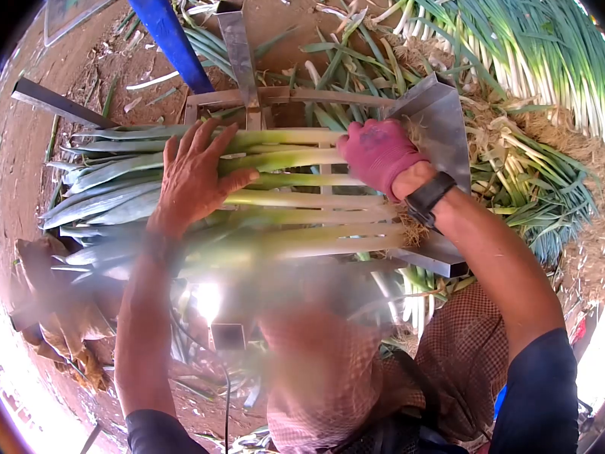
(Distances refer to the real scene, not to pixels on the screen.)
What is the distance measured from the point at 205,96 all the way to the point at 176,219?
25.3 centimetres

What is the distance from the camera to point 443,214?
0.698 feet

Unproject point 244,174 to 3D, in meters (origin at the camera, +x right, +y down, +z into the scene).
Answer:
(-0.076, -0.069, 0.295)

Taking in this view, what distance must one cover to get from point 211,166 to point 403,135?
0.243 meters

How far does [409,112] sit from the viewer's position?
0.346 metres

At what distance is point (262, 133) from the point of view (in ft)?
1.171

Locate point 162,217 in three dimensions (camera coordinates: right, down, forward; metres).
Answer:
(-0.159, -0.011, 0.229)

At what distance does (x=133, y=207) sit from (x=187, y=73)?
290mm

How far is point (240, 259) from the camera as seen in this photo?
0.349m

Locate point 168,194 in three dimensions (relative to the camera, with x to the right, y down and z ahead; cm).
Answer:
(-16.2, -4.0, 24.3)

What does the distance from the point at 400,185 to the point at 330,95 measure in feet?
0.791

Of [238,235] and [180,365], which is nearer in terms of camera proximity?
[238,235]

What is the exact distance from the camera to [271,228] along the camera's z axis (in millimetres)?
349

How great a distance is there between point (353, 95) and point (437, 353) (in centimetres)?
55.9

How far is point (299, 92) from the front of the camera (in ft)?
1.204

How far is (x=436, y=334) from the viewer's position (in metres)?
0.426

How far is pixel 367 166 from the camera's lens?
266mm

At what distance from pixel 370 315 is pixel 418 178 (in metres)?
0.570

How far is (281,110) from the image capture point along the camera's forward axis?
63.5 centimetres
